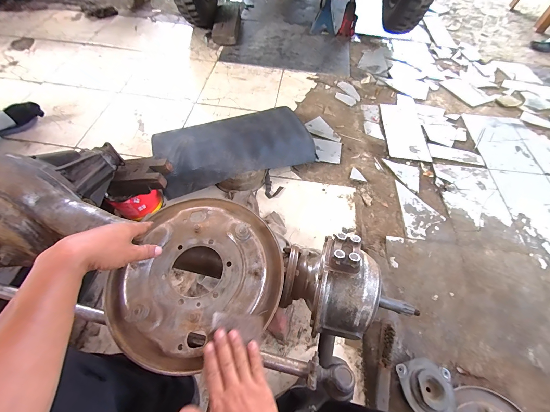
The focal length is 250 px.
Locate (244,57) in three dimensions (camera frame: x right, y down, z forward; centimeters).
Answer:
(-18.1, -89.3, 147.1)

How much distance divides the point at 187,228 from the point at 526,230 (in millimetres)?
1208

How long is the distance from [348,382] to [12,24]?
2405 mm

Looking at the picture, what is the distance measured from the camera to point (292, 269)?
1.509ft

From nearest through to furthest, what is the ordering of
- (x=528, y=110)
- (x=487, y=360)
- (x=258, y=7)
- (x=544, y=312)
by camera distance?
(x=487, y=360) → (x=544, y=312) → (x=528, y=110) → (x=258, y=7)

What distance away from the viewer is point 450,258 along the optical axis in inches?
33.73

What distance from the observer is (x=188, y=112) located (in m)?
1.214

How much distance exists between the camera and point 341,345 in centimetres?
70.5

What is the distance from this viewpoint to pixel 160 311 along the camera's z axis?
1.330 feet

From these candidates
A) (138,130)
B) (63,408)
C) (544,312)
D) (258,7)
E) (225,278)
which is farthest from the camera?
(258,7)

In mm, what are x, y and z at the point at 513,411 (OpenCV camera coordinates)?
(610, 526, 629)

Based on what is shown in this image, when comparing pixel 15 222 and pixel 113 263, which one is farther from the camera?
pixel 15 222

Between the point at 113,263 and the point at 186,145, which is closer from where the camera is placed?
the point at 113,263

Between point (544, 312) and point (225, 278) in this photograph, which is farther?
point (544, 312)

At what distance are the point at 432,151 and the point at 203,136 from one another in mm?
1010

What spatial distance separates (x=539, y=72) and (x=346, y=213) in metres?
1.718

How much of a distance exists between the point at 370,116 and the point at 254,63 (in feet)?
2.450

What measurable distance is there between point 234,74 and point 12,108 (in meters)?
0.970

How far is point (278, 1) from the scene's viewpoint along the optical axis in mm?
1935

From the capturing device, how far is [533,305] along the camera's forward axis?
2.555 ft

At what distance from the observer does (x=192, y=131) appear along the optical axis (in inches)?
38.23

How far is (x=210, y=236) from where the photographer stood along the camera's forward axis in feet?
1.556

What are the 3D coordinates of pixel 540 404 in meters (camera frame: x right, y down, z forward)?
(0.692, 0.517, 0.640)
